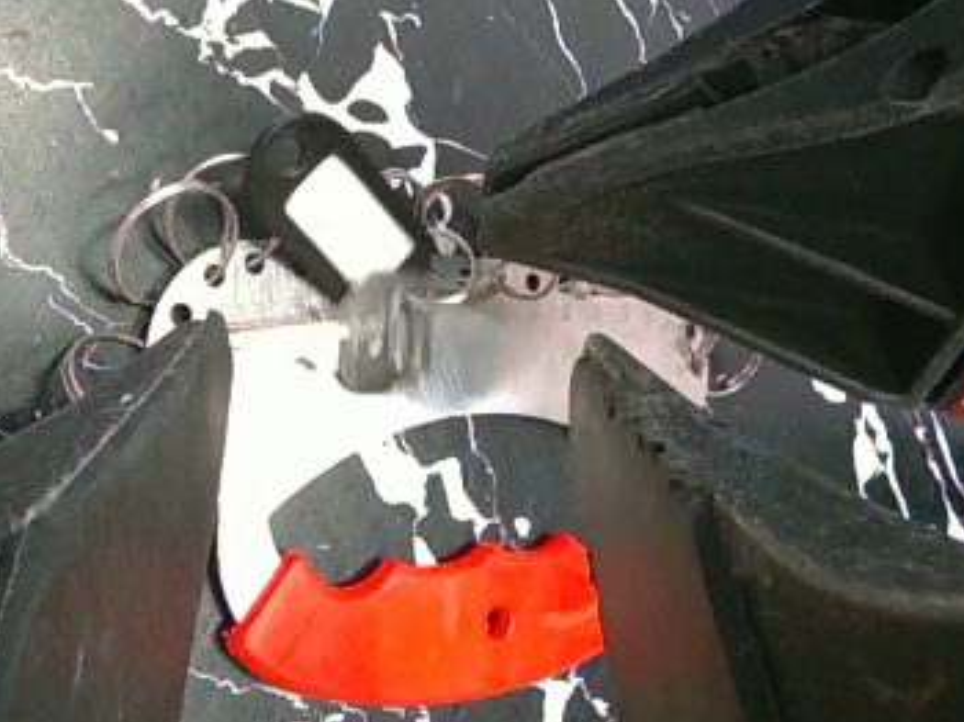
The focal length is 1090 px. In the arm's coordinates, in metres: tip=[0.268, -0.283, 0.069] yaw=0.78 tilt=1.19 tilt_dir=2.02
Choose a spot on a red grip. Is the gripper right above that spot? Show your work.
Red grip: pixel (497, 621)
Going straight down, the gripper lands at: (203, 377)
Offset right in the image ≈ 0.068 m
Offset up in the image ≈ -0.046 m
Image right, in the arm's axes = (cos(yaw), sin(yaw)) = (cos(0.78), sin(0.78)) = (0.711, 0.703)
Image up, in the arm's axes = (-sin(yaw), cos(yaw)) = (-0.703, 0.711)
Move = offset right * image right + offset up * image up = 0.068 * (0.711, 0.703) + (-0.046) * (-0.703, 0.711) = (0.081, 0.015) m
Goal = tip + move = (0.268, -0.283) + (0.081, 0.015) = (0.349, -0.268) m
Distance to move = sqrt(0.081^2 + 0.015^2) = 0.082 m
Lined up (within 0.02 m)? 0.082 >= 0.02, so no
